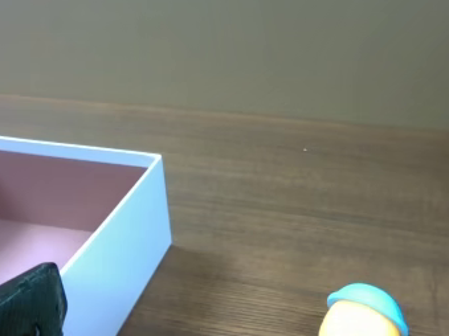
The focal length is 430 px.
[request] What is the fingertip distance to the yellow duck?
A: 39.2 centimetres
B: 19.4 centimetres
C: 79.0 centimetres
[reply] B
